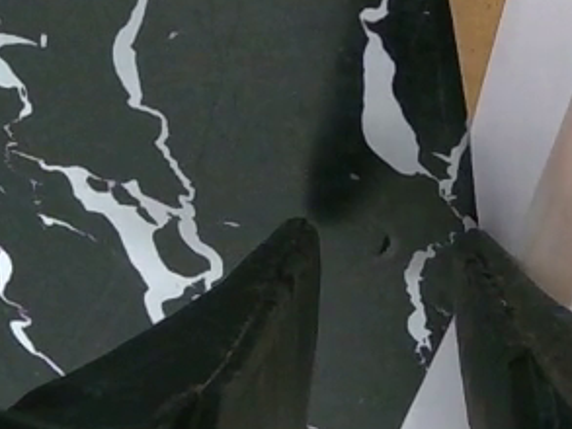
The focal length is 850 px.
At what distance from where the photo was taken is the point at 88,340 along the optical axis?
194 mm

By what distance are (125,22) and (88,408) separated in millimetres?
81

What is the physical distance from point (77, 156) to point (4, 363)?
7.0cm

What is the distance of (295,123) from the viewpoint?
0.467ft

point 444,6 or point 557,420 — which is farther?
point 444,6

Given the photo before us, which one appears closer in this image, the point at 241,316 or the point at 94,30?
the point at 241,316

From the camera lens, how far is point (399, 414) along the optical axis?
182 millimetres

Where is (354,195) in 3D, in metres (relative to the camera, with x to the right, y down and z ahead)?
(0.012, -0.003, 0.148)

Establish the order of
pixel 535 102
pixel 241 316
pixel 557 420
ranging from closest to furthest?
pixel 557 420 → pixel 241 316 → pixel 535 102

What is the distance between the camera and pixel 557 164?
0.13 m

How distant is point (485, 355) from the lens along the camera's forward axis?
0.10 metres

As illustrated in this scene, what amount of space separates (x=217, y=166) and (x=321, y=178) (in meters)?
0.02

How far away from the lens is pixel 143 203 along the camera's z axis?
163mm

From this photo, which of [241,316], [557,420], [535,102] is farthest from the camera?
[535,102]

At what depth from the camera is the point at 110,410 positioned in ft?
0.24

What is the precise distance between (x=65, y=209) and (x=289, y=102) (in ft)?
0.18

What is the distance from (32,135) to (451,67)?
79mm

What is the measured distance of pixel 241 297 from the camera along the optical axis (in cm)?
10.9

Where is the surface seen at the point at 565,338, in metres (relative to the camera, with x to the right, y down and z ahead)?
(0.031, 0.014, 0.091)

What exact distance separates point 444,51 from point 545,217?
0.111 ft

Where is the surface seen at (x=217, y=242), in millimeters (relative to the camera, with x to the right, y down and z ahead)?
(-12, 5, 165)

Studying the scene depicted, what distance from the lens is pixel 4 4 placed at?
14.3 cm
